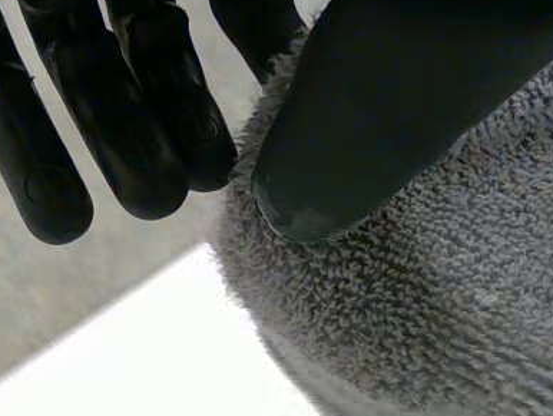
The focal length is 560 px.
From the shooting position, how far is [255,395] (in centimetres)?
45.8

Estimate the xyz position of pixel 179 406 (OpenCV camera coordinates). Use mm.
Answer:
(-85, 175, 483)

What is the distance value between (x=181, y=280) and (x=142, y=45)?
587 millimetres

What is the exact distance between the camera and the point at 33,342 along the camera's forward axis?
68.9 centimetres

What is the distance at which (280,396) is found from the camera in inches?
17.49

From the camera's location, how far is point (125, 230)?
722 millimetres

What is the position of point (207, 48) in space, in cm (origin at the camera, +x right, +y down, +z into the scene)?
(-9.1, -20.8, 73.2)

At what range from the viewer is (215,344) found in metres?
0.545

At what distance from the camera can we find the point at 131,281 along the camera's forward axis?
2.423ft

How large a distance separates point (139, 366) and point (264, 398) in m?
0.178

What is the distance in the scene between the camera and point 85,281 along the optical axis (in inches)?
27.89

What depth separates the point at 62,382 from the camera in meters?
0.606

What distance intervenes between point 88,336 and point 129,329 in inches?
2.78

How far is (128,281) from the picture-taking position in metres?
0.737

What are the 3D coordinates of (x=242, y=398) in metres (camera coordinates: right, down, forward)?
(-0.028, 0.157, 0.460)
